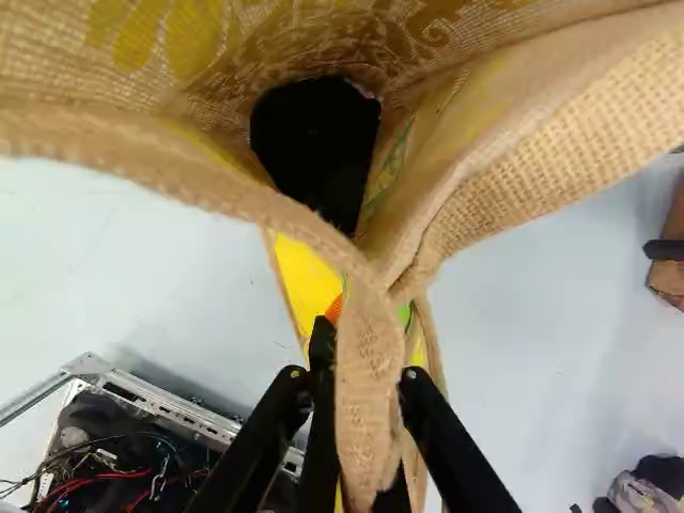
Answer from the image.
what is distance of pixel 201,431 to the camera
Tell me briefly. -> Maybe 0.50 m.
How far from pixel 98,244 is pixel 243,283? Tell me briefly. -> Roughly 0.29 m in a straight line.
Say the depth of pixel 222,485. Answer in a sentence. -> The depth is 0.08 m.
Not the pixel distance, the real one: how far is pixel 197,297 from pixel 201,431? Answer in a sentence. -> That's roughly 0.26 m.
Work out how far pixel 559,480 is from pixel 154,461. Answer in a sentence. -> They're about 1.06 m apart.
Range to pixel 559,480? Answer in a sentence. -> It's roughly 0.73 m from the lens.
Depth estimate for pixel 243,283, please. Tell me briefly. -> Close to 0.54 m.
